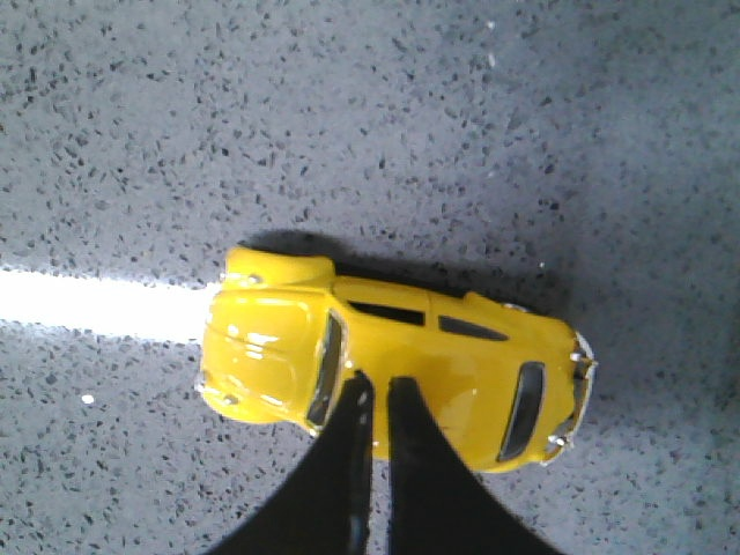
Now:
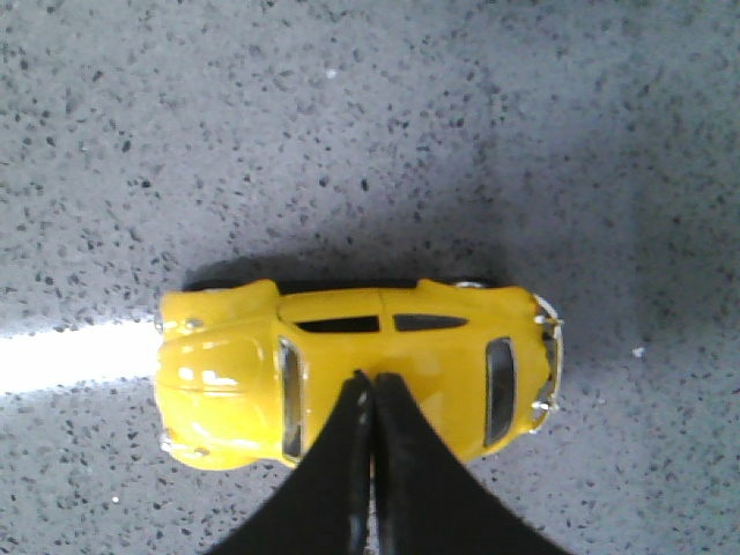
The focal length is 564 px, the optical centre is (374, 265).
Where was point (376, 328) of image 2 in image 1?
moved
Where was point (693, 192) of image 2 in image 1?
out of view
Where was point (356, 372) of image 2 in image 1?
moved
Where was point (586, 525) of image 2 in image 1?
out of view
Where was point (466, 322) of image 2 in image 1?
moved
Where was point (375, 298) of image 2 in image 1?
moved
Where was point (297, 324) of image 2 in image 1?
moved
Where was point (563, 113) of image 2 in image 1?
out of view
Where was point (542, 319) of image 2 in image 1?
moved
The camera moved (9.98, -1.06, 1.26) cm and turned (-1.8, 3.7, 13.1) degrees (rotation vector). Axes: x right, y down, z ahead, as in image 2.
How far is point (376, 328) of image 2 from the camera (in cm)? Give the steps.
Same point in image 1: it moved, so can't triangulate
Estimated depth ≈ 12.7 cm
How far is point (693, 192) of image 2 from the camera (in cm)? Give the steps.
Same point in image 1: out of view, so can't triangulate
Estimated depth ≈ 17.1 cm
